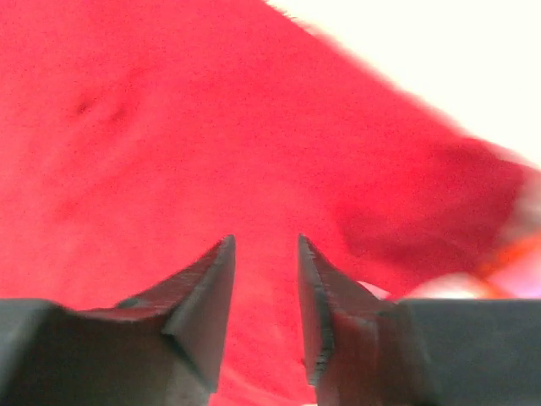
The lateral offset of the red cloth at (167, 126) from the gripper fingertips is 6.7 centimeters left.
The red cloth at (167, 126) has a depth from the camera of 21.6 centimeters.
